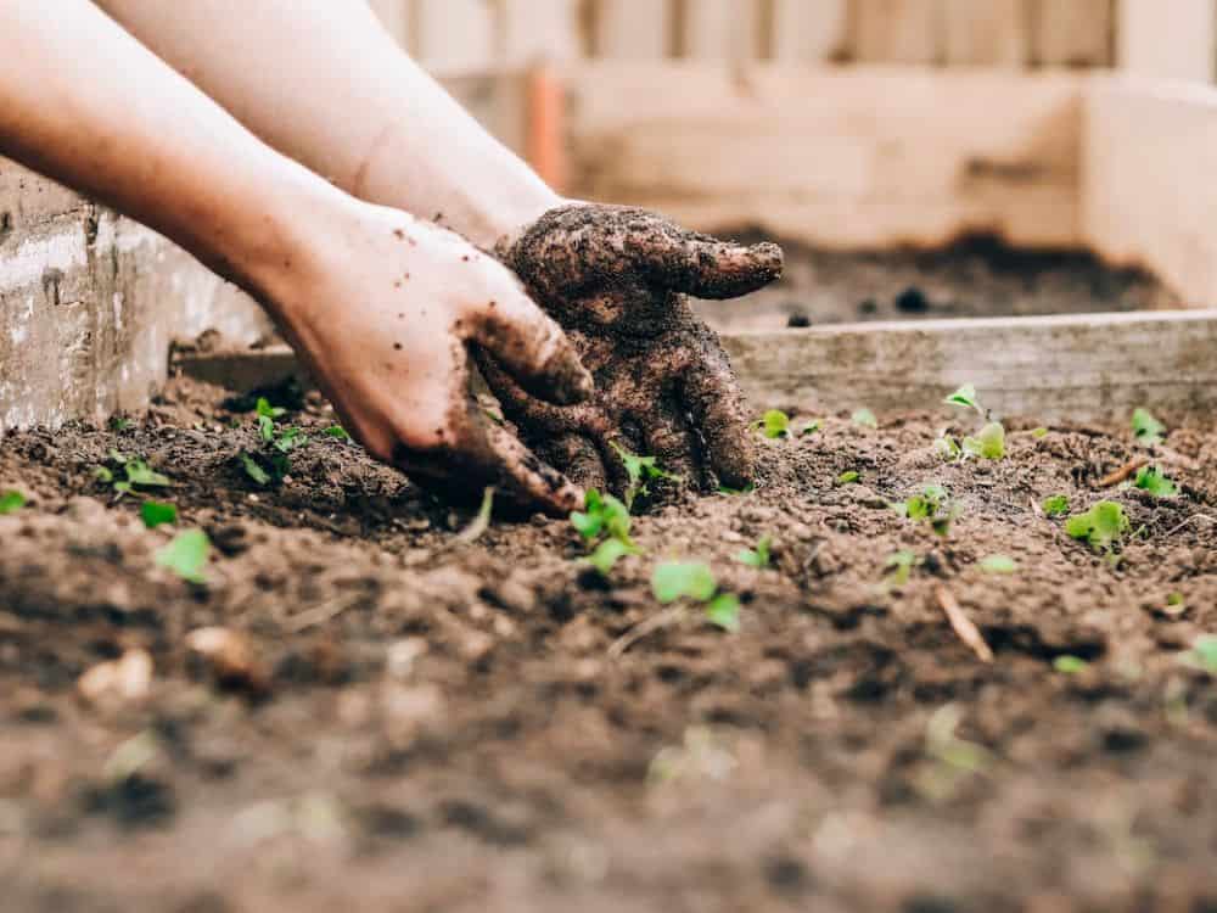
**Question:** Need to know the nearer one: the small green sprout at column 696, row 591 or the wooden plank at column 833, row 150.
**Answer:** Looks like the small green sprout.

**Question:** Pixel column 330, row 94: less than 2 m from camera?
**Answer:** Yes

**Question:** Work out how far pixel column 366, row 707 is from the camera's viewpoint. Report lengths in meters.
**Answer:** Pixel column 366, row 707 sits about 0.715 m away.

**Question:** How far from the camera would you say pixel column 627, row 12 is? Report lengths in meters.
**Answer:** 2.088 m from the camera.

**Question:** depth from camera for pixel column 736, row 727
Report lengths in meters.
**Answer:** About 0.723 m from the camera.

**Question:** Distance, the small green sprout at column 696, row 591 to the wooden plank at column 833, row 150? Report lengths in meters.
**Answer:** Roughly 1.153 m.

